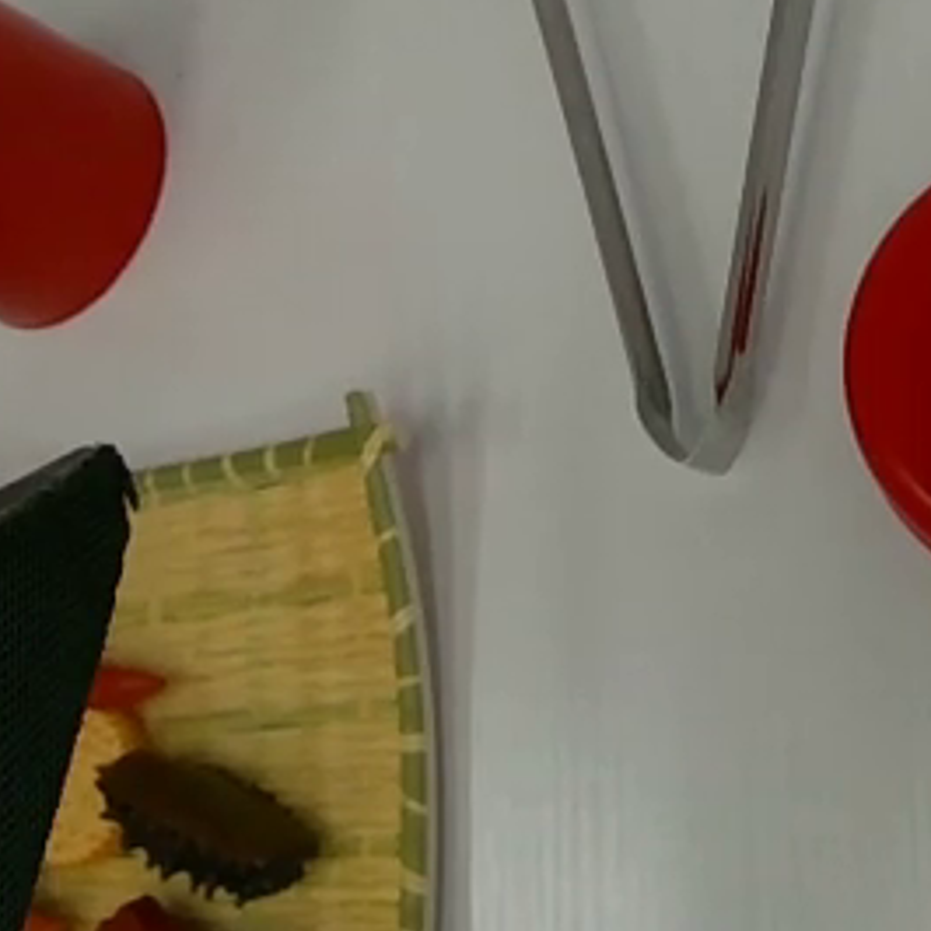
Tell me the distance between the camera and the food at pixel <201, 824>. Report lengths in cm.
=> 36.2 centimetres
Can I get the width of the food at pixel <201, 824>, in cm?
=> 2.9 centimetres
